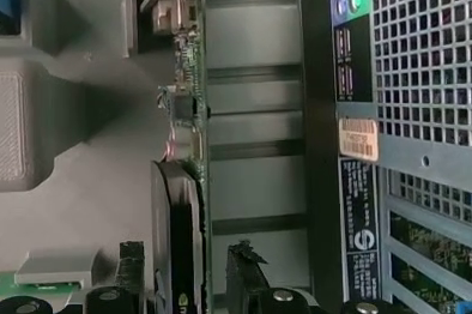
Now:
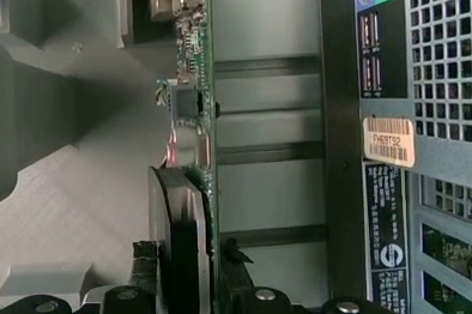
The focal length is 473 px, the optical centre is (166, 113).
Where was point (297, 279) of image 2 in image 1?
[283, 262]
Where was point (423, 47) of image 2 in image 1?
[383, 59]
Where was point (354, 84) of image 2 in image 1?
[331, 89]
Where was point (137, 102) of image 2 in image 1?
[140, 105]
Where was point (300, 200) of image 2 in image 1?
[284, 191]
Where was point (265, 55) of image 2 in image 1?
[253, 63]
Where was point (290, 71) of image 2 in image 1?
[275, 77]
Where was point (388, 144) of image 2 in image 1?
[358, 141]
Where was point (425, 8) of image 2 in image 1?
[385, 27]
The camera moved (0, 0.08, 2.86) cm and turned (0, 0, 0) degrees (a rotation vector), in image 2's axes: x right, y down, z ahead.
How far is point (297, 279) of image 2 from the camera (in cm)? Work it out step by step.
In image 1: (283, 262)
Lens distortion: small
Corrected for the turn = (283, 262) rotated by (0, 0, 0) degrees = (283, 262)
Shift in y = 262 − 279 = -17 px
Pixels from centre = 262 − 113 = 149 px
Depth = (focal length × move down − pixels from centre × move ahead) ÷ shift = (473 × 0.08 − 149 × 2.86) ÷ (-17) = (37.84 − 426.14) ÷ (-17) = -388.3 ÷ (-17) = 22.8 cm
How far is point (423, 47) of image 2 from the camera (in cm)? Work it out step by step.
In image 1: (383, 59)
Lens distortion: small
Corrected for the turn = (383, 59) rotated by (0, 0, 0) degrees = (383, 59)
Shift in x = 383 − 423 = -40 px
Pixels from centre = 383 − 166 = 217 px
Depth = (focal length × move right − pixels from centre × move ahead) ÷ shift = (473 × 0 − 217 × 2.86) ÷ (-40) = (0 − 620.62) ÷ (-40) = -620.62 ÷ (-40) = 15.5 cm
